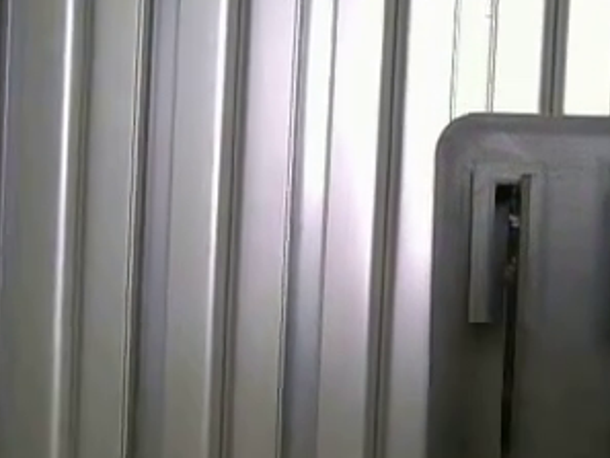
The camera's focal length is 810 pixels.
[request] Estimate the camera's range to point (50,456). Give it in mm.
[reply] The camera is 217mm from point (50,456).
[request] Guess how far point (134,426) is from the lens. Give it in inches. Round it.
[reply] It's roughly 8in from the lens.
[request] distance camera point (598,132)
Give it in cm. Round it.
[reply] 19cm.
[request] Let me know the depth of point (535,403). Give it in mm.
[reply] Around 186mm.
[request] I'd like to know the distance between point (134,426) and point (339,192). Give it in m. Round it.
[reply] It comes to 0.08m.
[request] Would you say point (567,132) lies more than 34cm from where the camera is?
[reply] no
